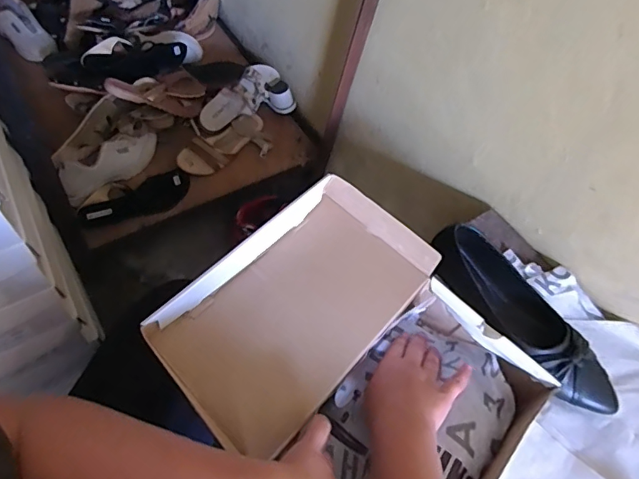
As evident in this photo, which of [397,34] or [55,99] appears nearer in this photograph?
[397,34]

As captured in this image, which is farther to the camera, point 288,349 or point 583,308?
point 583,308

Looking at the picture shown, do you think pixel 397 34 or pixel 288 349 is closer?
pixel 288 349

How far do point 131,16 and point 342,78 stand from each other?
63.4 centimetres

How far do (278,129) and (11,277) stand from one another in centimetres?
79.1

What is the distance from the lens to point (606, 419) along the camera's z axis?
0.617 meters

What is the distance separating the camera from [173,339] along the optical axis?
0.463 metres

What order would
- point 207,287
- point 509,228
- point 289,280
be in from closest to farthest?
point 207,287 < point 289,280 < point 509,228

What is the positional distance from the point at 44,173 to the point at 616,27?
0.742 metres

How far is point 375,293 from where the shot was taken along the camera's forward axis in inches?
21.94

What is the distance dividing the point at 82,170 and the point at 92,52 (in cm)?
28.6

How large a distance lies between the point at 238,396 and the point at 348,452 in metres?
0.153

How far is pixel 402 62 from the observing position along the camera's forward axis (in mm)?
798

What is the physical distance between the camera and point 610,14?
0.528 m

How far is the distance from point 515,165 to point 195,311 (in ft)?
1.650

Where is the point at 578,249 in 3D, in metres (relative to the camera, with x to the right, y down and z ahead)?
(0.342, 0.008, 0.692)

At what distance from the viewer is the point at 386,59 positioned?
81.9 centimetres

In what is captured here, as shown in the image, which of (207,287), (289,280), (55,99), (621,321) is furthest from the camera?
(55,99)

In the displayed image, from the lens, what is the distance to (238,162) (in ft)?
3.476

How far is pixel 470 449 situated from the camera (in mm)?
518

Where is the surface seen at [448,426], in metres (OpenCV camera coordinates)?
(0.124, 0.184, 0.523)

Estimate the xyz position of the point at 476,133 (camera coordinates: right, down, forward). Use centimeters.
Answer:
(23.8, -16.8, 74.8)

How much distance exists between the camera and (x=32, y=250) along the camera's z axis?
0.416m
